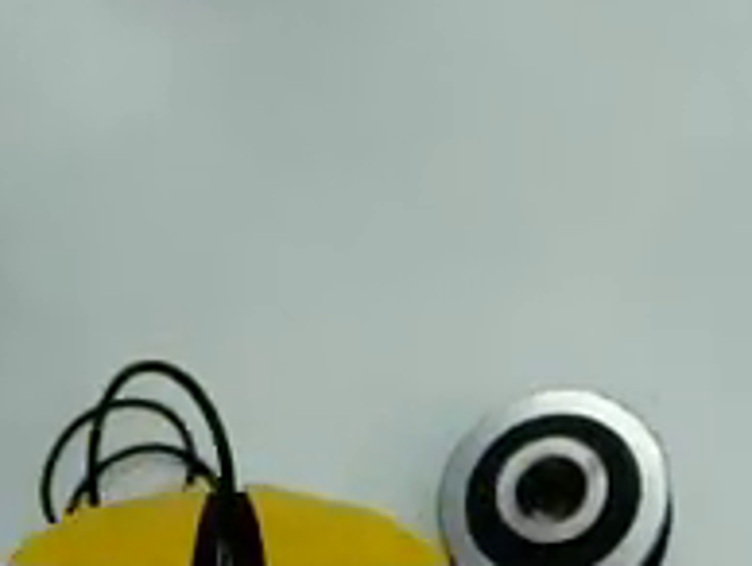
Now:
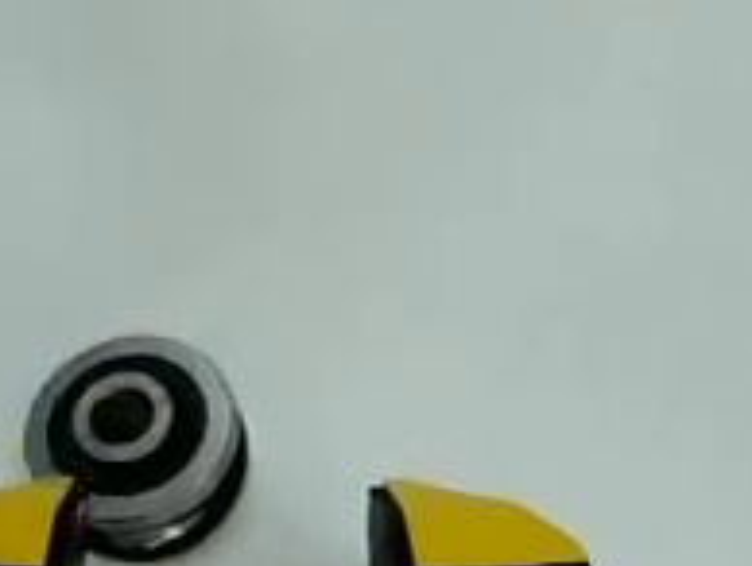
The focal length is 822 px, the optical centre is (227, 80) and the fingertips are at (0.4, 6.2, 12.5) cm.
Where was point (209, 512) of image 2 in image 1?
out of view
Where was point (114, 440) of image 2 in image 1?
[546, 517]
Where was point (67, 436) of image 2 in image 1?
[492, 515]
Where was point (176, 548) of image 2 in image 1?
out of view
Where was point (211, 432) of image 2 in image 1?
[645, 498]
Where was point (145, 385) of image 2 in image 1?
[572, 452]
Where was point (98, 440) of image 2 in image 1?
[528, 518]
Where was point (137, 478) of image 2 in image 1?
[574, 556]
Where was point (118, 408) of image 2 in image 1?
[544, 481]
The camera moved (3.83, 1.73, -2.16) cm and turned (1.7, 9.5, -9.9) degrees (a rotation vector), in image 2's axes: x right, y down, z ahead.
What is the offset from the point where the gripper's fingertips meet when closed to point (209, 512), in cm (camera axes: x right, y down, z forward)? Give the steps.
Same point in image 1: out of view, so can't triangulate
Depth by eye ≈ 13.6 cm
Right of the camera ≈ -0.3 cm
Down from the camera ≈ 7.9 cm
From the fingertips = (right, down, depth) - fingertips = (-0.3, 7.9, 13.6) - (0.4, 6.2, 12.5) = (-0.7, 1.7, 1.1) cm
Between the fingers? maybe
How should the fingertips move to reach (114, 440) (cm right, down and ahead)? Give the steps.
Same point in image 1: (546, 517)
Lens distortion: too large to triangulate
Depth by eye ≈ 14.1 cm
Right of the camera ≈ -2.1 cm
Down from the camera ≈ 6.7 cm
From the fingertips = (right, down, depth) - fingertips = (-2.1, 6.7, 14.1) - (0.4, 6.2, 12.5) = (-2.5, 0.5, 1.6) cm
Between the fingers? no
